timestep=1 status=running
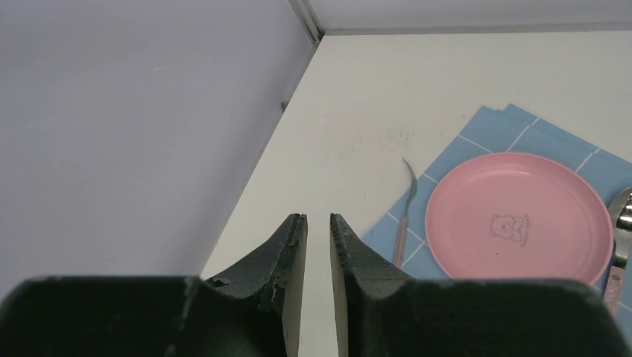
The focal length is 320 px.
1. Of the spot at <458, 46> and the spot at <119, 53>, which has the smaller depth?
The spot at <119, 53>
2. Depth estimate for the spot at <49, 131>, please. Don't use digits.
Forty-two centimetres
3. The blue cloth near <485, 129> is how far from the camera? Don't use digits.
Fifty-one centimetres
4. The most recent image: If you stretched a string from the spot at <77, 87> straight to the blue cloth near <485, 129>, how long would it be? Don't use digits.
Fifty-nine centimetres
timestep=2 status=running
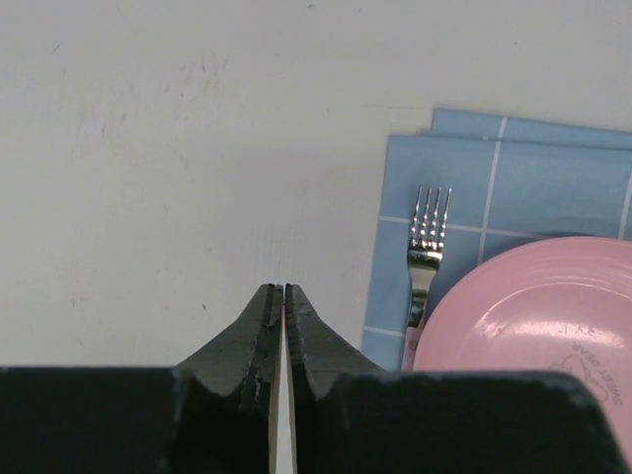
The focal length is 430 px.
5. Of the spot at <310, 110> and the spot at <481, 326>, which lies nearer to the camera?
The spot at <481, 326>
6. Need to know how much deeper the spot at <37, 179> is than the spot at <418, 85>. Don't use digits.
Seven centimetres
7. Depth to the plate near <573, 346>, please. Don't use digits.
Twenty-nine centimetres
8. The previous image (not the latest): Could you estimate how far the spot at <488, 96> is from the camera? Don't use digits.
Fifty-three centimetres
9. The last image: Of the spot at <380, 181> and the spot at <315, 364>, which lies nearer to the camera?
The spot at <315, 364>
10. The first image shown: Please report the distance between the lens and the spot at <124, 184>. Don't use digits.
Fifty-one centimetres
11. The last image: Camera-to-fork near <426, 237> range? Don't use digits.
Thirty-two centimetres
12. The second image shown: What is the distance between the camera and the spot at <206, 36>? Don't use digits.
Thirty-six centimetres
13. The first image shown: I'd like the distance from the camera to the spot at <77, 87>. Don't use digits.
Forty-three centimetres
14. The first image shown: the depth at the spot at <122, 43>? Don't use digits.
Forty-six centimetres
